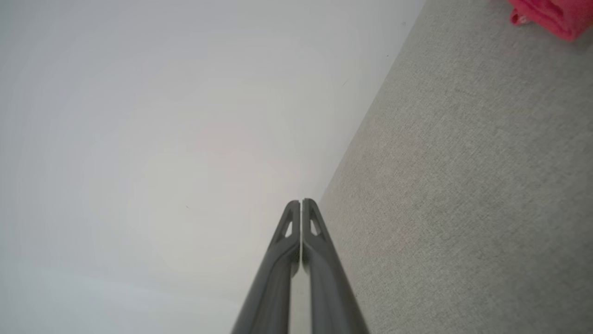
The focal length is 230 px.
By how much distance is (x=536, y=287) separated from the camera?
115 mm

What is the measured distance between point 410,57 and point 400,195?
0.188m

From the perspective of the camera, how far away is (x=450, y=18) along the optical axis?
9.45 inches

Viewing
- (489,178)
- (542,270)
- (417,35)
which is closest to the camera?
(542,270)

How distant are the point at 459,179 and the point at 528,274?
0.073 metres

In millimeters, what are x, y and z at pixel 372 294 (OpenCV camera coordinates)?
(77, 131, 231)

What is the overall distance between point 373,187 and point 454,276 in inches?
5.27

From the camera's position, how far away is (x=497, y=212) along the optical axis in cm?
14.2

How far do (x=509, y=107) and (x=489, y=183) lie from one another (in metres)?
0.054

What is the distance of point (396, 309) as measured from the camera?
199mm

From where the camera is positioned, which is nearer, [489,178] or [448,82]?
[489,178]

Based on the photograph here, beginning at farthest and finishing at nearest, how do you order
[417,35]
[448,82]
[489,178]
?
[417,35]
[448,82]
[489,178]

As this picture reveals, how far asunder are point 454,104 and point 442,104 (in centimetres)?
1.5

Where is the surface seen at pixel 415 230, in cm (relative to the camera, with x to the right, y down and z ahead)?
(10.4, 5.7, 20.0)

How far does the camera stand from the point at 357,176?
331mm

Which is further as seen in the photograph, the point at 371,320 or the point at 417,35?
the point at 417,35

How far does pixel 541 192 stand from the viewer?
12.3cm

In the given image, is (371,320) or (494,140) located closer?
(494,140)

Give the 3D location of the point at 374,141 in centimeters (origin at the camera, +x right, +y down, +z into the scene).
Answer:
(10.6, -3.3, 31.4)

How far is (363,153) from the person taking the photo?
33.5 centimetres

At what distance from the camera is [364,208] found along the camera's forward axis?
11.30 inches

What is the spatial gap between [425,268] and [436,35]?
0.810ft

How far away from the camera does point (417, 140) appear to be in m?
0.229
